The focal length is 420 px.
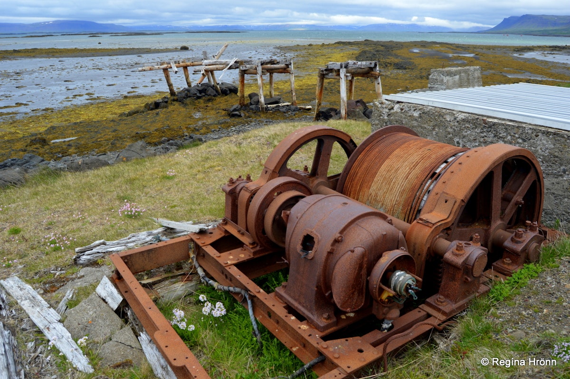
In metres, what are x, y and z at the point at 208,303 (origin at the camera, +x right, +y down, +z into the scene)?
(-0.78, 1.17, 4.32)

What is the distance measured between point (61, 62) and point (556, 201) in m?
68.6

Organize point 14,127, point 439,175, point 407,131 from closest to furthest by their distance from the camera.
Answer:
point 439,175
point 407,131
point 14,127

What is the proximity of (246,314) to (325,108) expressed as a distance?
48.6 feet

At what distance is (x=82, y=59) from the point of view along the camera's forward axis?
67188 millimetres

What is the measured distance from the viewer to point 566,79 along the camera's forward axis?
3130cm

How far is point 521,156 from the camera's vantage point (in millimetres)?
4262

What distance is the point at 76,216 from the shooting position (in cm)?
778

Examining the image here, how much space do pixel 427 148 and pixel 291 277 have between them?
7.38ft

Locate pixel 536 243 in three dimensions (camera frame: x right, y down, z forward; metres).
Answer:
(2.50, 0.53, 4.18)

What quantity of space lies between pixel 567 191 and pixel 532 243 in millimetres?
2031

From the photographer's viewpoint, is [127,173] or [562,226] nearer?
[562,226]

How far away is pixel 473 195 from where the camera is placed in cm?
457

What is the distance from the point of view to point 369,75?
1666 centimetres

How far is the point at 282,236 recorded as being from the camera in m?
4.29

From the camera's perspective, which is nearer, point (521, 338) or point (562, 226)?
point (521, 338)

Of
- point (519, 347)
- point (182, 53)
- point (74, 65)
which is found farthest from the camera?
point (182, 53)

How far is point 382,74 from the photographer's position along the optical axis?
35.1 metres

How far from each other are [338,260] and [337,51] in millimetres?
65520

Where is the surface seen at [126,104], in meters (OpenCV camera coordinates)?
(-10.09, -5.43, 26.80)

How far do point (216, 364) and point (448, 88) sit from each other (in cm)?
962

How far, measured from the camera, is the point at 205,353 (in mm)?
3875

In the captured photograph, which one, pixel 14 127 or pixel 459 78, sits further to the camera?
pixel 14 127
